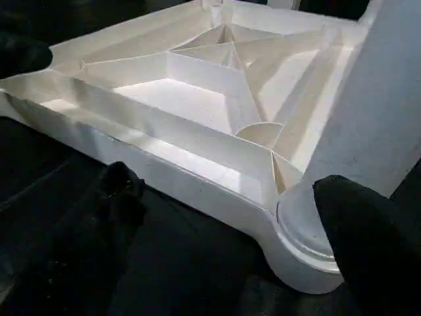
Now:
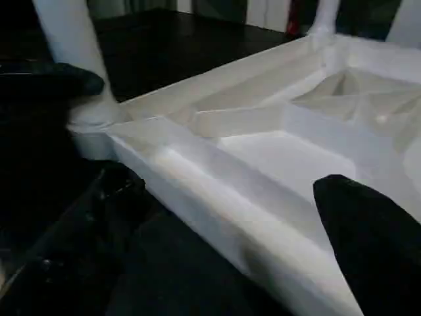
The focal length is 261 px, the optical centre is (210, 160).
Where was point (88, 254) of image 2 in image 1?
on the gripper
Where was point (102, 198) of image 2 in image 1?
on the gripper
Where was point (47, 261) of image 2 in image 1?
on the gripper
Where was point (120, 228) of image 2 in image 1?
on the gripper
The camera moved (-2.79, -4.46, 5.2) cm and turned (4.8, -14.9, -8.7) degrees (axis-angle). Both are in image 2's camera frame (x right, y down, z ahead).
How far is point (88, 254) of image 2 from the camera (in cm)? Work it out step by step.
Match in image 1: it moves with the camera, so can't triangulate
Estimated depth: about 6.7 cm
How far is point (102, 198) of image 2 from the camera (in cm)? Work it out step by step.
Match in image 1: it moves with the camera, so can't triangulate
Estimated depth: about 7.7 cm
